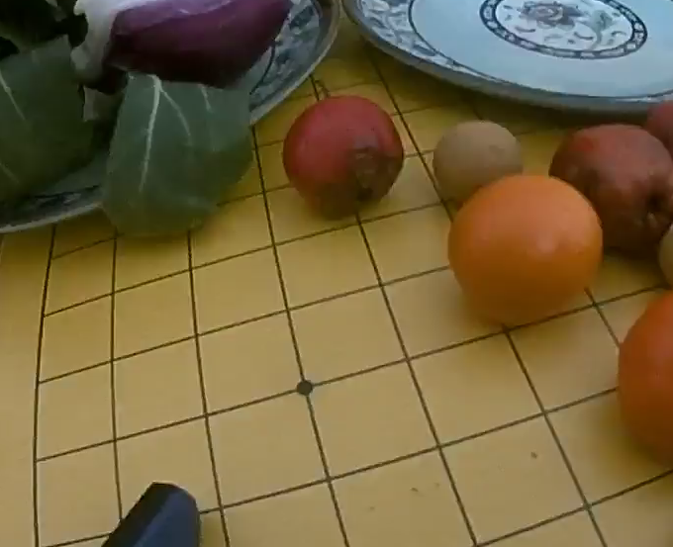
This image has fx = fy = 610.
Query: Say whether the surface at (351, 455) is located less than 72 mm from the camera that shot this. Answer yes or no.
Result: No
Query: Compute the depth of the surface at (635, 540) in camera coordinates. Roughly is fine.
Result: 98 mm
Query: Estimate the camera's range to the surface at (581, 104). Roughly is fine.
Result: 157 mm
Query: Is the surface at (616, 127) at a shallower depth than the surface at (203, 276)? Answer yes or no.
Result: Yes
